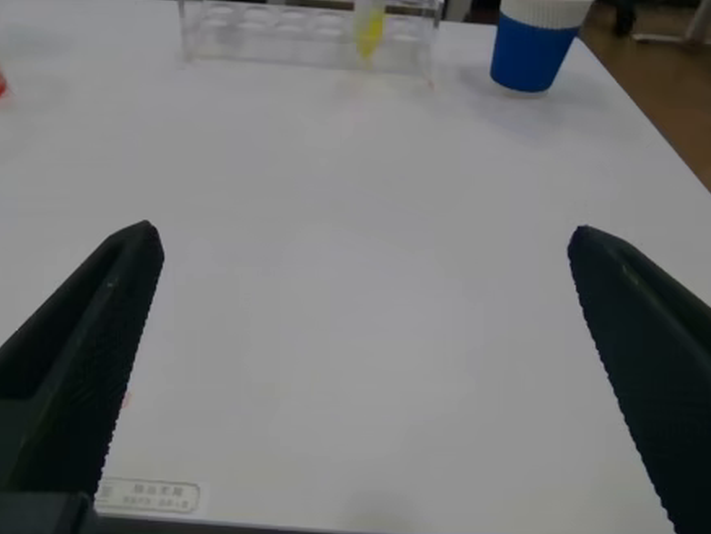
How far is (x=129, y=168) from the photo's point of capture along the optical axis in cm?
36.5

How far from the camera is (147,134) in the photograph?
15.68 inches

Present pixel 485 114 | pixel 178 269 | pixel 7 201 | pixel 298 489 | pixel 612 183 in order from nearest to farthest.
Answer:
pixel 298 489
pixel 178 269
pixel 7 201
pixel 612 183
pixel 485 114

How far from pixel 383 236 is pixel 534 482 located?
0.166 metres

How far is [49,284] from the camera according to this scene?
11.06 inches

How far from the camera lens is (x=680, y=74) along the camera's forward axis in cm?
247.7

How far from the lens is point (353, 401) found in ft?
0.815

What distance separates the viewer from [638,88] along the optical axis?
91.31 inches

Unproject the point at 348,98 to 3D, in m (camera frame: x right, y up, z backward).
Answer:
(-0.006, 0.149, -0.469)

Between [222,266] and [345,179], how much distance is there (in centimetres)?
12.0

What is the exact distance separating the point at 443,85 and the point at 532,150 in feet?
0.399

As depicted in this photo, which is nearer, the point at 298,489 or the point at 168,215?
the point at 298,489

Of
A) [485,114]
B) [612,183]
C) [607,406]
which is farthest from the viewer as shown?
[485,114]

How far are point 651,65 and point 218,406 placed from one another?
2869 mm

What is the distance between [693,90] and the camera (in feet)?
7.769

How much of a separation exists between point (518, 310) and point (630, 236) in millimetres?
118

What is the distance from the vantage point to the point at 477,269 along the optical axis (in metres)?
0.324

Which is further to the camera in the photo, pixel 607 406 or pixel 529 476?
pixel 607 406

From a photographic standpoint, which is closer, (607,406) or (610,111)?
(607,406)

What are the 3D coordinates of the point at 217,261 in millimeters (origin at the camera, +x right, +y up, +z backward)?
(-81, 3, -307)

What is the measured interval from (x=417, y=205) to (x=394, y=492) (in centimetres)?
19.9

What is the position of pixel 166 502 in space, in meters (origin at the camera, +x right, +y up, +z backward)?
(-0.075, -0.093, -0.205)

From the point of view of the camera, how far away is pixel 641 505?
228 mm
